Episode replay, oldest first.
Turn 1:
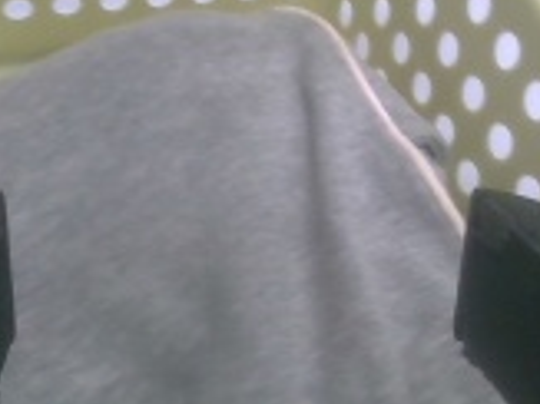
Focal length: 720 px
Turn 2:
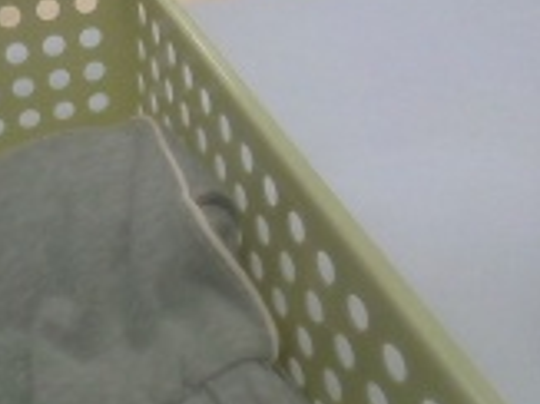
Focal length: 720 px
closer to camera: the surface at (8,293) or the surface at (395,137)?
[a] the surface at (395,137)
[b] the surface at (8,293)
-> b
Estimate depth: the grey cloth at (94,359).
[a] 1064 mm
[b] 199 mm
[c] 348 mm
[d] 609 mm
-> b
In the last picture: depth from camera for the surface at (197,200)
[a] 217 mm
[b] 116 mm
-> a
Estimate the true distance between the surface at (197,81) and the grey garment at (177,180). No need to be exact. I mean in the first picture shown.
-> 32 mm
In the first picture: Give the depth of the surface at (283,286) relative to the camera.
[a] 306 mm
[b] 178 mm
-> b
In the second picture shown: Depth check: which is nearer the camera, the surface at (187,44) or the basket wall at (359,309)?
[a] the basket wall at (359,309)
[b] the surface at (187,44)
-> a
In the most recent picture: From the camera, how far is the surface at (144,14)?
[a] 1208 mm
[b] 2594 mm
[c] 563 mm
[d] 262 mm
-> d
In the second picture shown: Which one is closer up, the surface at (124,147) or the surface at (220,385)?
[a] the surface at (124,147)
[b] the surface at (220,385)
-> b
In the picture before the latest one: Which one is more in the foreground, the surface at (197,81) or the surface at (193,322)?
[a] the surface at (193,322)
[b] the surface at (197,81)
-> a
